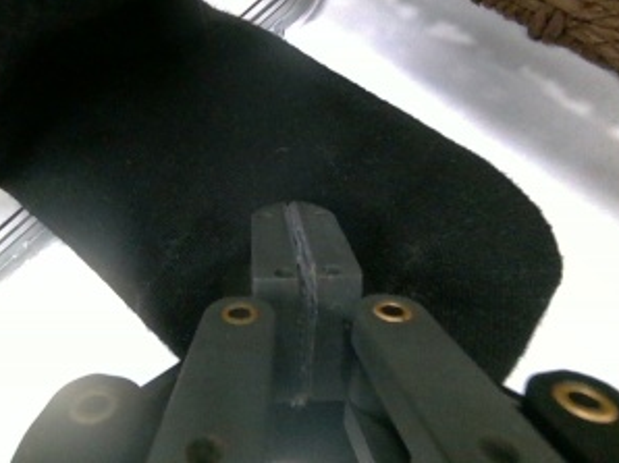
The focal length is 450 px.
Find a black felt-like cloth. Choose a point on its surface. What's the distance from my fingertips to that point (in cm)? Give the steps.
Where the fingertips would meet: pixel (286, 239), depth ≈ 11.2 cm
Black felt-like cloth: pixel (167, 123), depth ≈ 10.9 cm
Forward = object depth - fingertip depth = 10.9 - 11.2 = -0.3 cm
Right of the fingertips ≈ -2.9 cm
Down from the fingertips ≈ -2.8 cm
Straight-line distance = √(forward² + right² + down²) = √((-0.3)² + (-2.9)² + (-2.8)²) = 4.0 cm
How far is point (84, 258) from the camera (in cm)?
10.4
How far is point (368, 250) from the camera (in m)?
0.089
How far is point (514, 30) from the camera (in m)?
0.125
